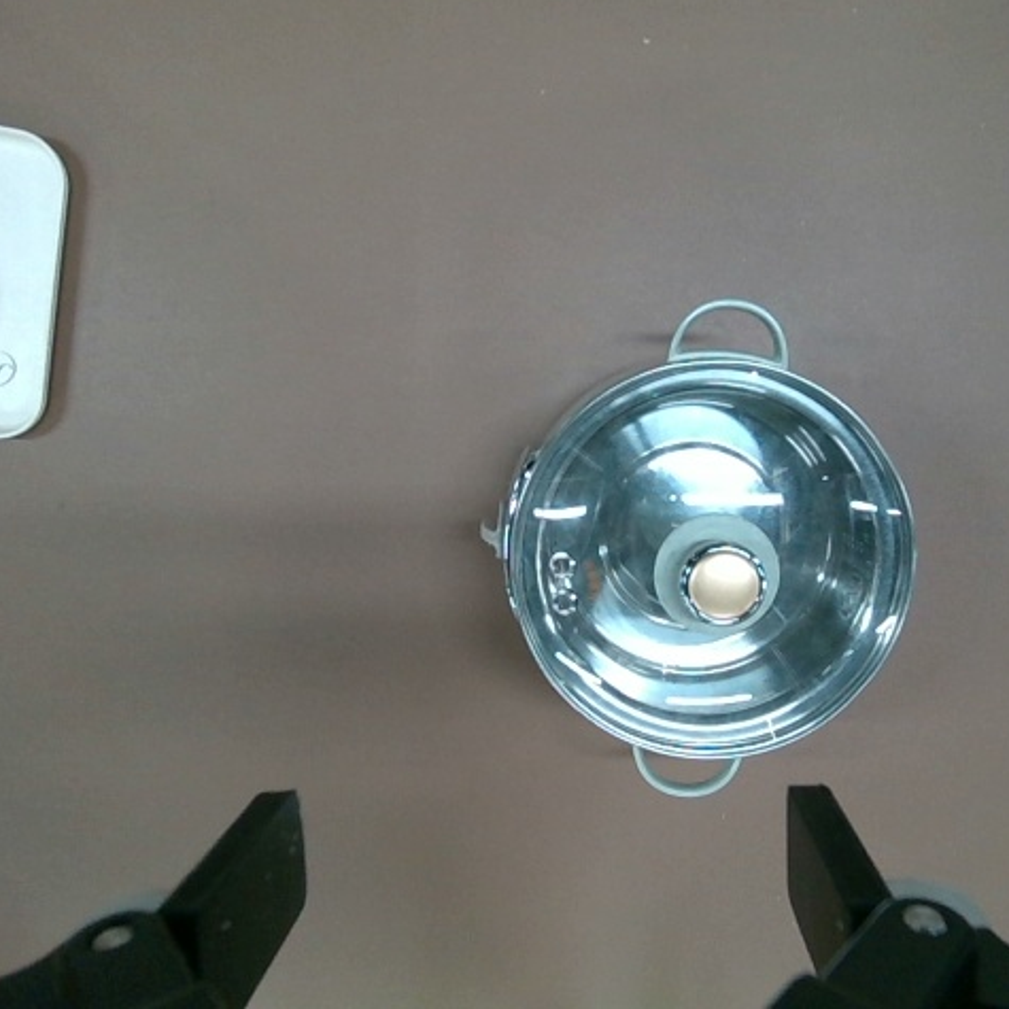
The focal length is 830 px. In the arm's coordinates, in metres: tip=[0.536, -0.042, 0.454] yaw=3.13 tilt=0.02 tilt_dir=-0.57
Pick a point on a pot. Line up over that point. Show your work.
Pot: at (702, 540)
Going straight down, the gripper lands at: (590, 530)
Error right in the picture ~ 0.063 m
Error up in the picture ~ 0.009 m
Picture right, in the arm's axes = (cos(yaw), sin(yaw)) = (cos(3.13), sin(3.13)) = (-1.000, 0.012)
Picture up, in the arm's axes = (-sin(yaw), cos(yaw)) = (-0.012, -1.000)
Move = error right * picture right + error up * picture up = 0.063 * (-1.000, 0.012) + 0.009 * (-0.012, -1.000) = (-0.063, -0.008) m
Target = tip + move = (0.536, -0.042) + (-0.063, -0.008) = (0.473, -0.050) m
Length of the move = sqrt((-0.063)**2 + (-0.008)**2) = 0.064 m
Lined up before the move (within 0.02 m)? 0.064 >= 0.02, so no
